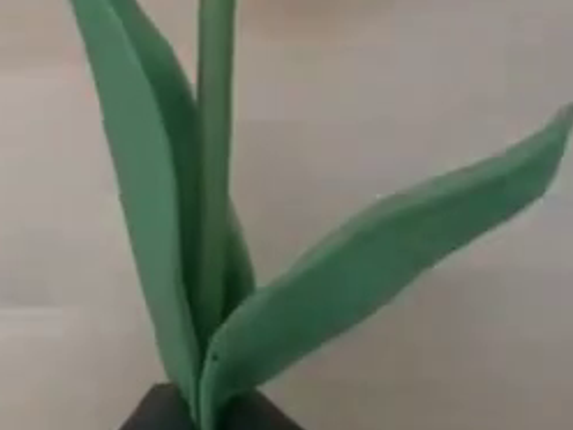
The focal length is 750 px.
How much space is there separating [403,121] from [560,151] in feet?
0.083

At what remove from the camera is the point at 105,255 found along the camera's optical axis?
143 mm

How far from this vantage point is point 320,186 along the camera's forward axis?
140mm

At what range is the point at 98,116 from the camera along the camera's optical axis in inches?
5.71

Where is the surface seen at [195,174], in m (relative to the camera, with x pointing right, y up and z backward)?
(-0.014, 0.006, -0.109)

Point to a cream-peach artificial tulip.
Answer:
[211,137]

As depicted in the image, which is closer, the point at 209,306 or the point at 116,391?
the point at 209,306

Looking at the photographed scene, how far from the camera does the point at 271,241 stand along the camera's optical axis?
0.461 feet

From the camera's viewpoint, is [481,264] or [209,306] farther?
[481,264]

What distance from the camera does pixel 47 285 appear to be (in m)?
0.144

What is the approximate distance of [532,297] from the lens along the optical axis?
0.135 meters

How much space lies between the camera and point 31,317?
0.144m

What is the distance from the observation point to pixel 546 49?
13.8cm

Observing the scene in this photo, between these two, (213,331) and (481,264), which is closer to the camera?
(213,331)

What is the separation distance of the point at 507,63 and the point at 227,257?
0.062 metres

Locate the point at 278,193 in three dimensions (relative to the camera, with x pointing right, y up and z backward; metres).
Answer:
(-0.002, 0.004, -0.141)

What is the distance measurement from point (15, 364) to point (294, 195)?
0.066 meters

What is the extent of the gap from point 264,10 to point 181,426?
0.085m
